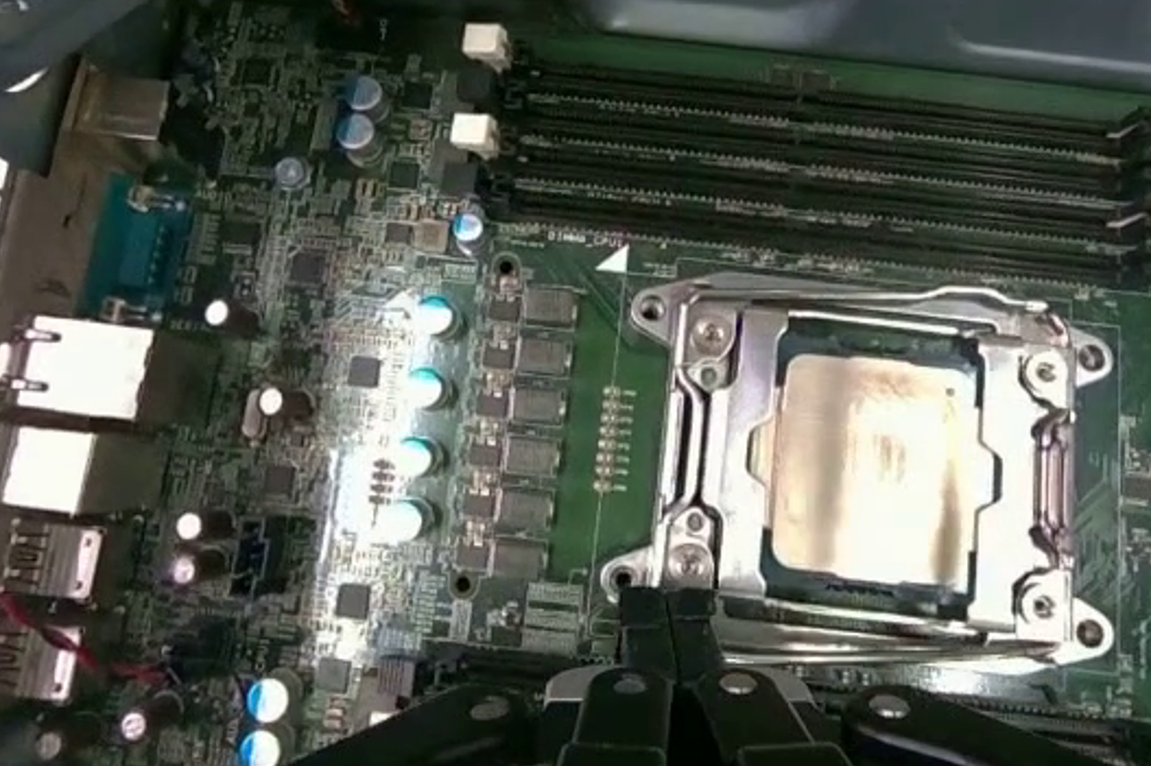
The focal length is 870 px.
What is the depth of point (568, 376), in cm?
18.1
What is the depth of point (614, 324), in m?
0.184
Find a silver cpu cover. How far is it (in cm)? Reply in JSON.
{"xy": [868, 446], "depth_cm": 17.2}
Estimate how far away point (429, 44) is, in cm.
19.7
